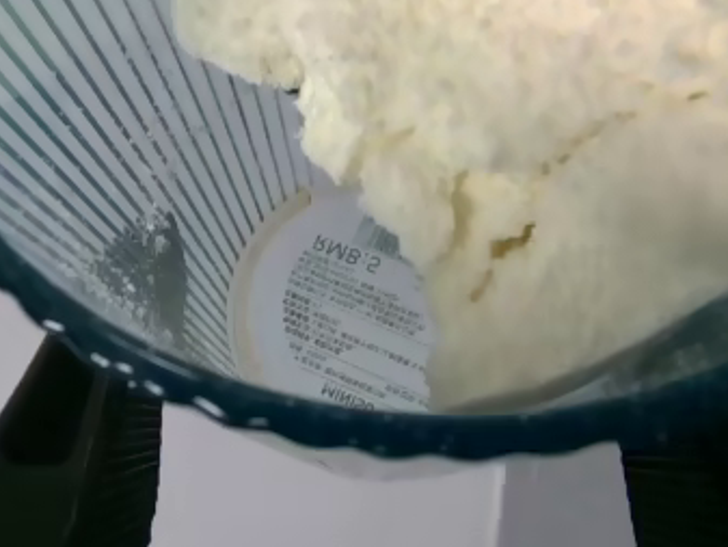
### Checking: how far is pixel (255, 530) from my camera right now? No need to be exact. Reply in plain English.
That's 670 mm.

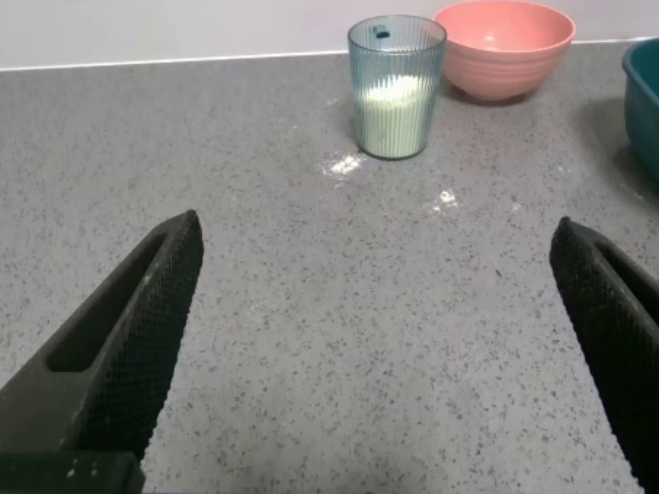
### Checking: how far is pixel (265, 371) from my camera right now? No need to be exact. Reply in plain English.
That's 298 mm.

